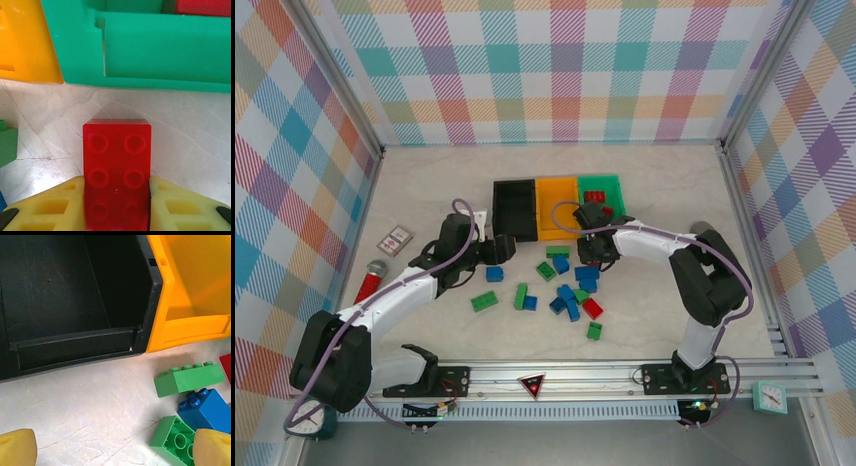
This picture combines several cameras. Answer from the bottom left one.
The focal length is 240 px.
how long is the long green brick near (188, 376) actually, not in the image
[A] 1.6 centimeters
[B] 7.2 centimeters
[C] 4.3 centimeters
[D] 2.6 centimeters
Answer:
[B]
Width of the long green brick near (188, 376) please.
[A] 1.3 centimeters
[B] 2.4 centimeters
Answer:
[B]
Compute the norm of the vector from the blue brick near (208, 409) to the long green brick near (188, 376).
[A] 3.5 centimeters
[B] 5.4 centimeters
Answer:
[A]
